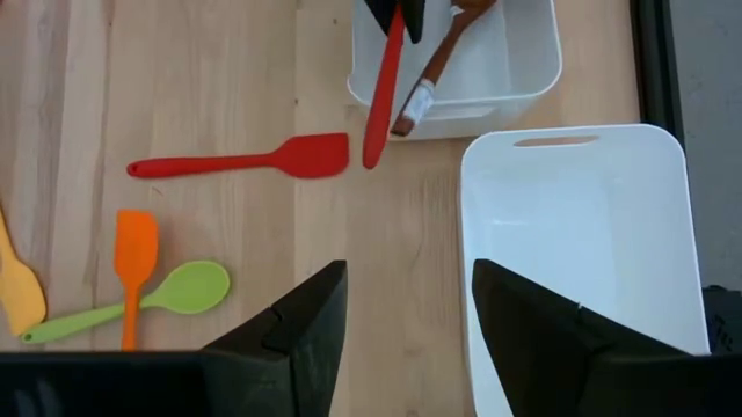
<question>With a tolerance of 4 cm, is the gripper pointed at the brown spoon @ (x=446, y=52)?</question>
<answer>Nope</answer>
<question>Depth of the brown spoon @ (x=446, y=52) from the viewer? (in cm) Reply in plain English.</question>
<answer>Approximately 29 cm.</answer>
